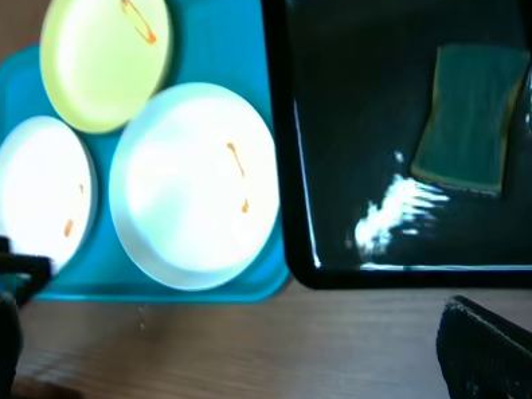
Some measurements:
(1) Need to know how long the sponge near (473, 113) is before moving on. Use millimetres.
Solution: 100
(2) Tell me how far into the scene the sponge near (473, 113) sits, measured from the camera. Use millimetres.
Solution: 289
